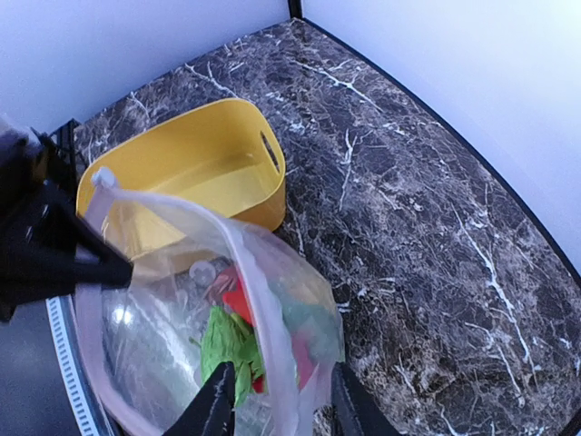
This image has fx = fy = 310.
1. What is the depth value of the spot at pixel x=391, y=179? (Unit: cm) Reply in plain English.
In this image, the depth of the spot at pixel x=391, y=179 is roughly 48.9 cm.
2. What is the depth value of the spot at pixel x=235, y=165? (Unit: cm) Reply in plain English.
In this image, the depth of the spot at pixel x=235, y=165 is roughly 53.3 cm.
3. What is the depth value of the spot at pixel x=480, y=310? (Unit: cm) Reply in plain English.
In this image, the depth of the spot at pixel x=480, y=310 is roughly 37.3 cm.
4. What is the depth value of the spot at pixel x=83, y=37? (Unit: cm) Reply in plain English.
In this image, the depth of the spot at pixel x=83, y=37 is roughly 56.5 cm.
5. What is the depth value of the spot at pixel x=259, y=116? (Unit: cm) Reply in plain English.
In this image, the depth of the spot at pixel x=259, y=116 is roughly 43.4 cm.
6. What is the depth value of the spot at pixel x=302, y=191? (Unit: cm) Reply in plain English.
In this image, the depth of the spot at pixel x=302, y=191 is roughly 50.1 cm.
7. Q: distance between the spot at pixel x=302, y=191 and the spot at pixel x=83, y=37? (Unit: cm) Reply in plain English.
The distance separating the spot at pixel x=302, y=191 and the spot at pixel x=83, y=37 is roughly 65.7 cm.
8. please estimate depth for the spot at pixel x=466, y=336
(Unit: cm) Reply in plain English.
The camera is separated from the spot at pixel x=466, y=336 by 36.1 cm.
